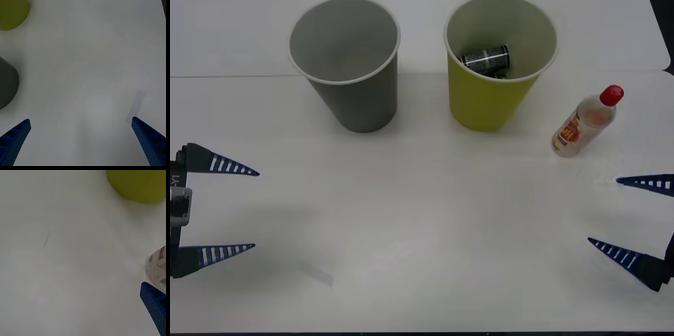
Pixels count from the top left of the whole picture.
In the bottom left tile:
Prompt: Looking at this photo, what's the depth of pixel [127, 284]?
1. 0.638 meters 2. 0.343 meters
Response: 2

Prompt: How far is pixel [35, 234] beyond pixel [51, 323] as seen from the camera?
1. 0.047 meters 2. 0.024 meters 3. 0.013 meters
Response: 1

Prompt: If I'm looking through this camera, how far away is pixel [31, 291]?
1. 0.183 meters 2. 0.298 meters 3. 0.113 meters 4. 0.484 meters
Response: 2

